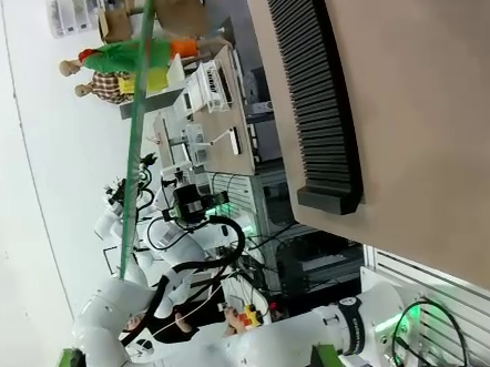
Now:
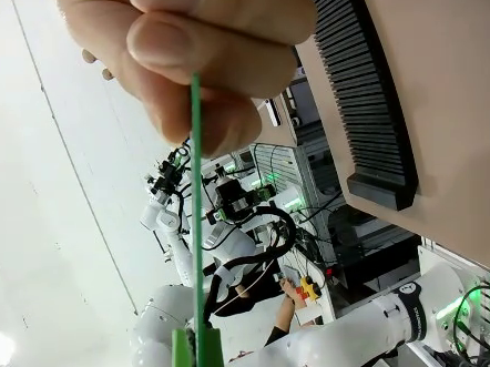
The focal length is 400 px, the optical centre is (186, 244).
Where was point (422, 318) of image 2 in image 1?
[361, 330]
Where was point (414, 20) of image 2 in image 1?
[371, 40]
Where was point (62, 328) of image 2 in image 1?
[1, 339]
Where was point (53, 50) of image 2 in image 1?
[32, 59]
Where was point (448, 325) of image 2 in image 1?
[387, 339]
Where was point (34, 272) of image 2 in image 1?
out of view
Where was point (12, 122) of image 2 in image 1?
out of view
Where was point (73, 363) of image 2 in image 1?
out of view
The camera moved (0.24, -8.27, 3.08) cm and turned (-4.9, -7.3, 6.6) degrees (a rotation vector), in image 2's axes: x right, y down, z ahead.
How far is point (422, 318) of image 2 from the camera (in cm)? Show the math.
In image 1: (361, 330)
Lens distortion: too large to triangulate
Estimated depth ≈ 70.6 cm
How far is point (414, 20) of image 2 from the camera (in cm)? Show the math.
In image 1: (371, 40)
Lens distortion: too large to triangulate
Estimated depth ≈ 37.9 cm
